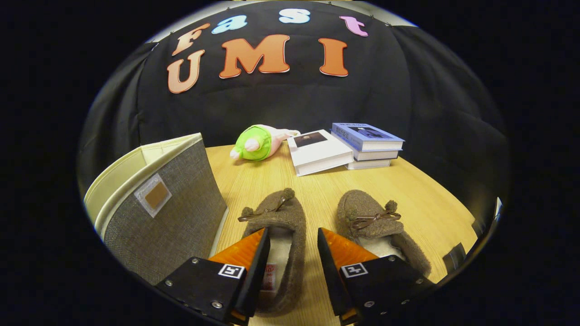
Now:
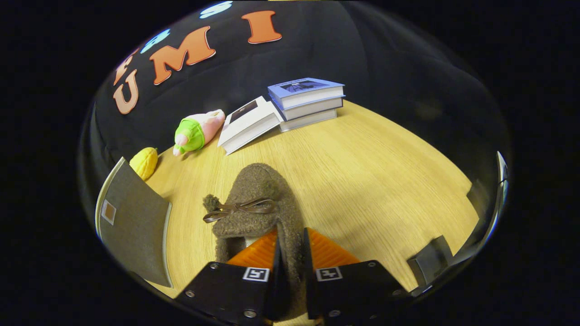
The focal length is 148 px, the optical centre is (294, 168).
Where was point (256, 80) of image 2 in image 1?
[316, 111]
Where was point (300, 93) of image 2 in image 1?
[374, 141]
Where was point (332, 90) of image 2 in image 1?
[395, 143]
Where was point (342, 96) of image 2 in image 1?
[400, 150]
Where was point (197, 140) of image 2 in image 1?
[263, 151]
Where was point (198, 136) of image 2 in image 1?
[266, 147]
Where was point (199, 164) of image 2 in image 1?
[263, 176]
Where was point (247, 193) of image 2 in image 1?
[370, 210]
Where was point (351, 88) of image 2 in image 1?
hidden
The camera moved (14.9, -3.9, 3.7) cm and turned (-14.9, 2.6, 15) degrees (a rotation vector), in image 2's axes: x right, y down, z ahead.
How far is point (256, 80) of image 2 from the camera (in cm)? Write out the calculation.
Match in image 1: (316, 111)
Lens distortion: too large to triangulate
Depth by eye ≈ 53.1 cm
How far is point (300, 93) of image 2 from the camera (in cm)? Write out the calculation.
Match in image 1: (374, 141)
Lens distortion: too large to triangulate
Depth by eye ≈ 27.9 cm
